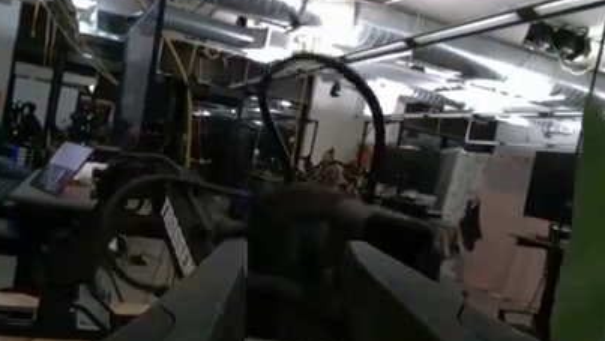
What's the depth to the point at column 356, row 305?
10.0 cm
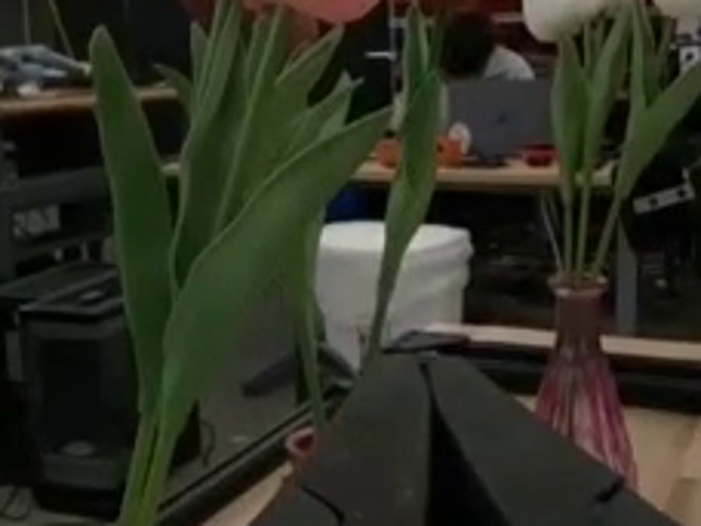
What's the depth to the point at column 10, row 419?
266.6 cm
